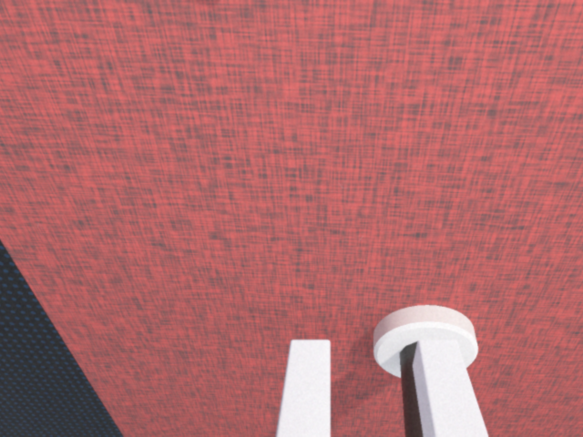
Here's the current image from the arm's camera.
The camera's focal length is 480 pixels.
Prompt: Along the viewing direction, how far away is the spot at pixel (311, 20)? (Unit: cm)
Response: 25.0 cm

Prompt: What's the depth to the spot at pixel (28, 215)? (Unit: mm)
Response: 371 mm

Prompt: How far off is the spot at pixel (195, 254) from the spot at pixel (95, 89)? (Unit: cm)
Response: 14.3 cm

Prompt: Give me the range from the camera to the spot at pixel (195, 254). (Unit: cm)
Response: 38.1 cm

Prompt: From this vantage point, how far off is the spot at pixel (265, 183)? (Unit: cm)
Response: 32.6 cm

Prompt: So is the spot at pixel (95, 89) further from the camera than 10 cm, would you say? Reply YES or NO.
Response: YES

